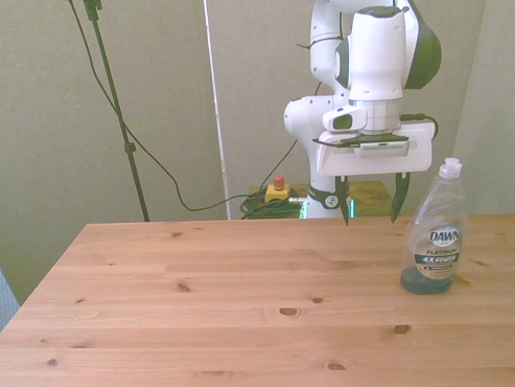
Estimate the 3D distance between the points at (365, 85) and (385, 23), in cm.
8.7
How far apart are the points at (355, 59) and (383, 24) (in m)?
0.059
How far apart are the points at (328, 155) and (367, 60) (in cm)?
15.8
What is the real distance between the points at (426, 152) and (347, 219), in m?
0.177
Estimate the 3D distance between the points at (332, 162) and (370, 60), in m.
0.169
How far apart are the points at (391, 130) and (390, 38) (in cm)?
13.4
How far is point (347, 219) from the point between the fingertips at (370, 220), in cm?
4.7
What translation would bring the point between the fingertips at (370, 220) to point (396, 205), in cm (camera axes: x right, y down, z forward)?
4.1, -2.5, -2.7
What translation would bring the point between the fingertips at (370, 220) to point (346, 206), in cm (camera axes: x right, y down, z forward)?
-5.0, -2.3, -2.3
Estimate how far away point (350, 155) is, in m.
0.707
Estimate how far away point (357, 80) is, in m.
0.646
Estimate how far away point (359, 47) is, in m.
0.622
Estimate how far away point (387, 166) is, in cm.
71.4
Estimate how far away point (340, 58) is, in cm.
68.6
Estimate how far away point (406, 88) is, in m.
0.737
